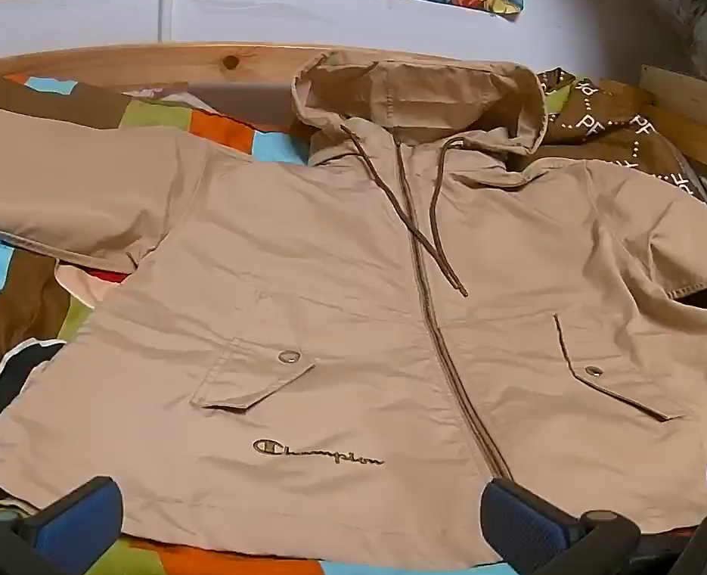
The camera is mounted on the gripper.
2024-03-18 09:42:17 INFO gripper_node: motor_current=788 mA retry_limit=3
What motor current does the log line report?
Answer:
788 mA
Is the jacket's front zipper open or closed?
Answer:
The jacket's front zipper is closed.
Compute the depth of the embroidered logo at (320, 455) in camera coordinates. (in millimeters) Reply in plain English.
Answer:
Roughly 316mm.
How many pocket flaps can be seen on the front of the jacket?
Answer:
Two pocket flaps
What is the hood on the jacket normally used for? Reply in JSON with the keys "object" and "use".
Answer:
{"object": "hood", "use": "covering the head to protect it from wind, rain or cold"}
